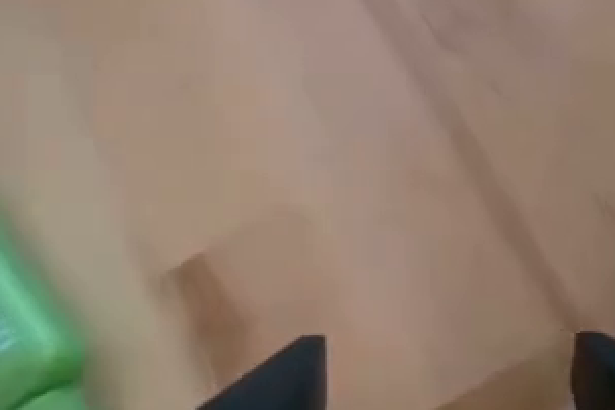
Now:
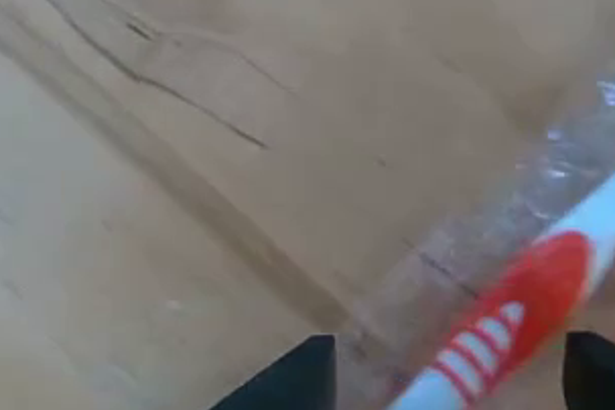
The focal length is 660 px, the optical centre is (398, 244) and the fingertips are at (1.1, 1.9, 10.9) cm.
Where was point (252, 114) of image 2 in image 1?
[513, 85]
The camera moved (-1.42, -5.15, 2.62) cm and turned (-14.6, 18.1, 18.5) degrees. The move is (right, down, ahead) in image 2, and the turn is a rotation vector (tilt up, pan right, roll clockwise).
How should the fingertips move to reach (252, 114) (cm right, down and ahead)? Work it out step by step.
Match in image 1: (513, 85)
Lens distortion: small
With the camera's turn undone = (513, 85) rotated by (14.6, -18.1, -18.5) degrees = (213, -107)
Disparity in y = -107 − 114 = -221 px
Pixels from centre = -107 − 244 = -351 px
Depth = (focal length × move down − pixels from centre × move ahead) / disparity = (660 × (-5.15) − (-351) × 2.62) / (-221) = (-3399 − (-919.62)) / (-221) = -2479.38 / (-221) = 11.2 cm
Right of the camera = (x − centre x) × depth / focal length = (252 − 398) × 11.2 / 660 = -2.5 cm
Down from the camera = (y − centre y) × depth / focal length = (114 − 244) × 11.2 / 660 = -2.2 cm
Offset = (right, down, depth) − fingertips = (-2.5, -2.2, 11.2) − (1.1, 1.9, 10.9) = (-3.6, -4.1, 0.3) cm
Is that point where the fingertips would close? no
